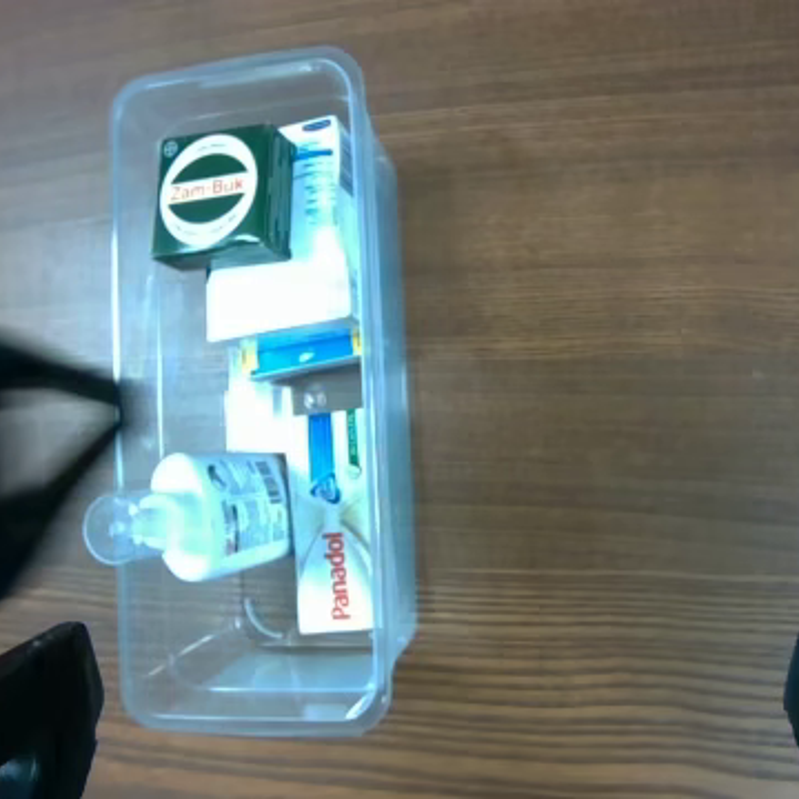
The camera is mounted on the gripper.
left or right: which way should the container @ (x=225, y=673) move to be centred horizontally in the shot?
Right
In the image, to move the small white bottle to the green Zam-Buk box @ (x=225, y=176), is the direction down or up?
Up
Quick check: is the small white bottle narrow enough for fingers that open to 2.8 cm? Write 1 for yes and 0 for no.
0
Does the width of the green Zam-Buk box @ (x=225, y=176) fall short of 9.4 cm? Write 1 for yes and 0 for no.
1
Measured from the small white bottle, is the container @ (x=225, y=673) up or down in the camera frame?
Down
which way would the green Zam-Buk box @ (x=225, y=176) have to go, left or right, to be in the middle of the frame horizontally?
Right
